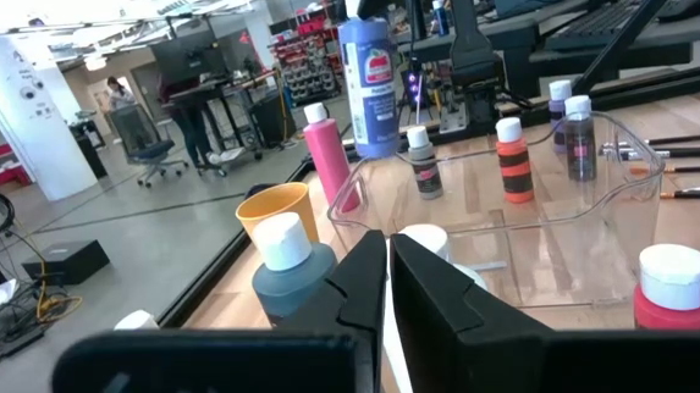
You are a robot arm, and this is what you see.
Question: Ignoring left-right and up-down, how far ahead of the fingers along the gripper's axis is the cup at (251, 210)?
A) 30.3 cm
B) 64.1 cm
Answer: A

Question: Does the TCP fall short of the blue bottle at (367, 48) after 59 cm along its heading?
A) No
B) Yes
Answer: A

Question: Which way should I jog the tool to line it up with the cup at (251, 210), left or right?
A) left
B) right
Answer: A

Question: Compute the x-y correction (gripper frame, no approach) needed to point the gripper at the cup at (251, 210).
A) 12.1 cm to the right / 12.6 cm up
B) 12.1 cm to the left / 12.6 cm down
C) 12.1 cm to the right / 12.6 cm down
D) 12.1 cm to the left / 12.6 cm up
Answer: B

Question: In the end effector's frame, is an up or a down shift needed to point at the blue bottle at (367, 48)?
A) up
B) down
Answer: A

